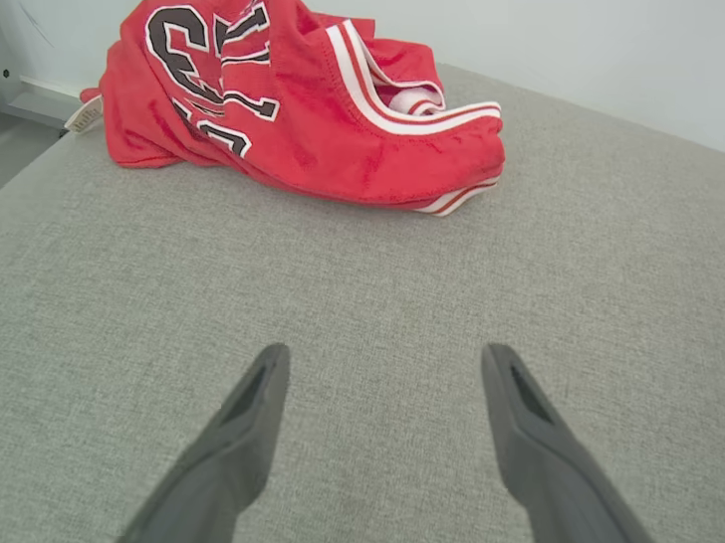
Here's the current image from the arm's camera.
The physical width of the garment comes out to 0.09 m.
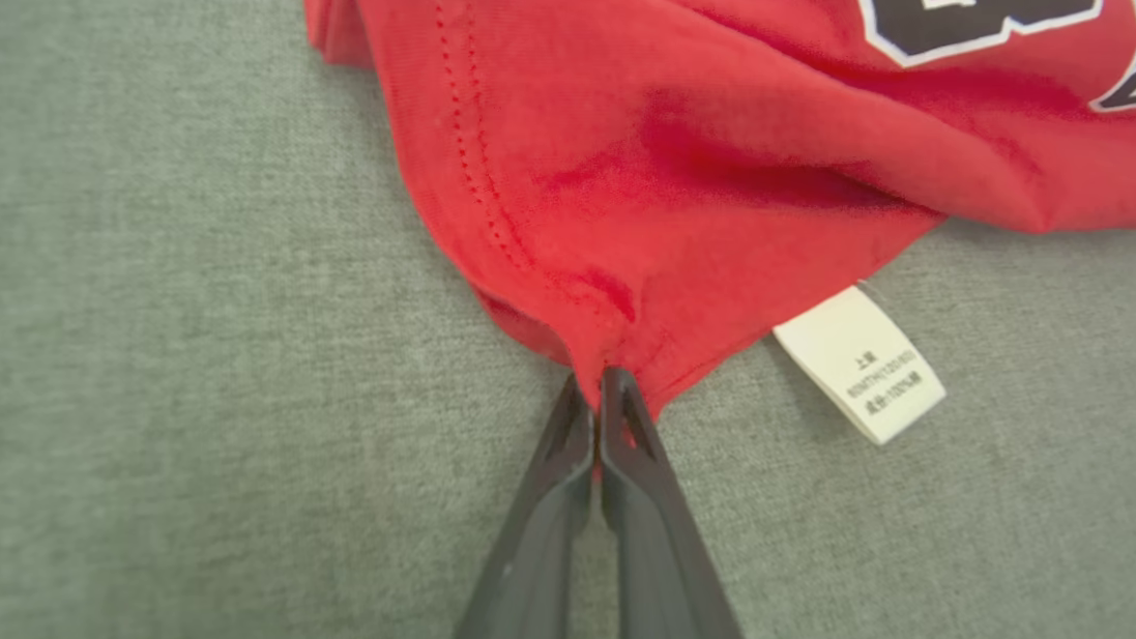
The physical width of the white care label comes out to 0.03 m.
